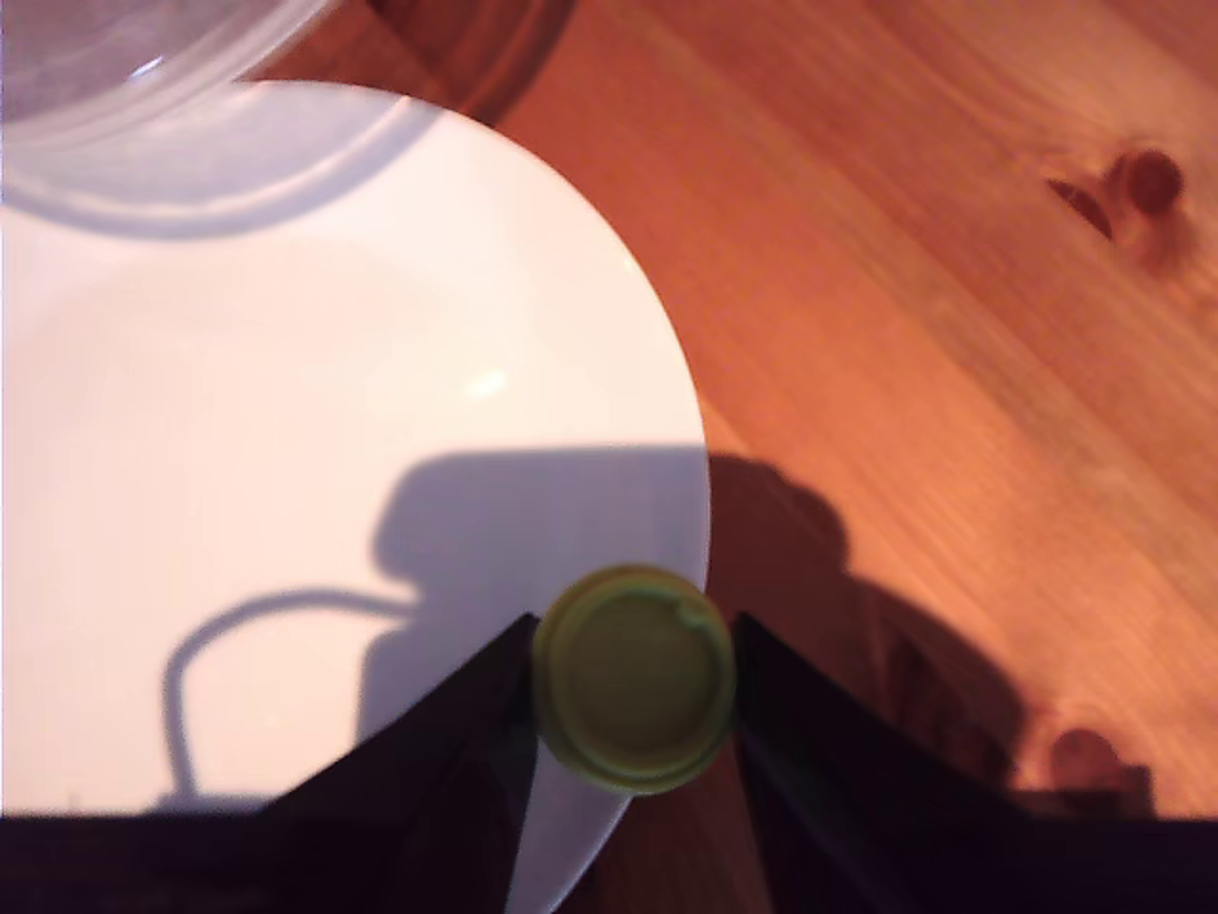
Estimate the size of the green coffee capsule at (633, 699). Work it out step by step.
True size: about 3.0 cm
Edges: (633, 564), (633, 794)
Size in pixels = 794 - 564 = 230 px
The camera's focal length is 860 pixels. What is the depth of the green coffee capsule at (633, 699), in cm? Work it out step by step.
Depth = focal length * true size / size in pixels = 860 * 3.0 / 230 = 11.2 cm
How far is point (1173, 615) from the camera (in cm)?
16.8
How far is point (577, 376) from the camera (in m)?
0.177
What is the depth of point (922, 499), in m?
0.178
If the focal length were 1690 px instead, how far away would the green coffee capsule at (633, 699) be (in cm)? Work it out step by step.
Depth = focal length * true size / size in pixels = 1690 * 3.0 / 230 = 22.0 cm
